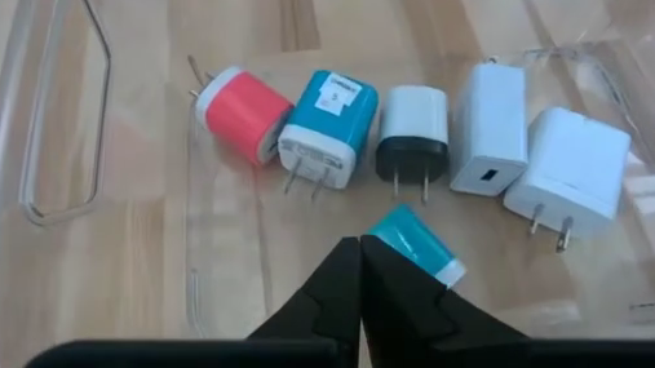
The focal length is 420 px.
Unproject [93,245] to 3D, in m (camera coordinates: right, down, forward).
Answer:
(-0.110, 0.029, 0.194)

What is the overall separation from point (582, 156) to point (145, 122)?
213 millimetres

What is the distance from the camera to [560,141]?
180 mm

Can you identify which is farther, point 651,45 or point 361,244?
point 651,45

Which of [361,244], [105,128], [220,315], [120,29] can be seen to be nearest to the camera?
[361,244]

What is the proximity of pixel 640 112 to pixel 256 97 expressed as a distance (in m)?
0.212

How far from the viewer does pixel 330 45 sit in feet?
0.830

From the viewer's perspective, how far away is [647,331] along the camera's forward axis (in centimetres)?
18.1

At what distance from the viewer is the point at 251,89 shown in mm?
193

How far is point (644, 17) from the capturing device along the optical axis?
0.876 ft

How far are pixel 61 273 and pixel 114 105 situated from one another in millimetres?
94

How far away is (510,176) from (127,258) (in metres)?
0.177

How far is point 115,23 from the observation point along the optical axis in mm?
257

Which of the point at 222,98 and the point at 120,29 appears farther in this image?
the point at 120,29

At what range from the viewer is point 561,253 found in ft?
0.645

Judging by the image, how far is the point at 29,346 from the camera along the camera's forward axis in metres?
0.174

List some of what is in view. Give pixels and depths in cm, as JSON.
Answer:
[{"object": "cyan charger", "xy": [399, 226], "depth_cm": 17.7}]

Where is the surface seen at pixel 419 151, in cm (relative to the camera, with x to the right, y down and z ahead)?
(3.9, -1.4, 17.9)
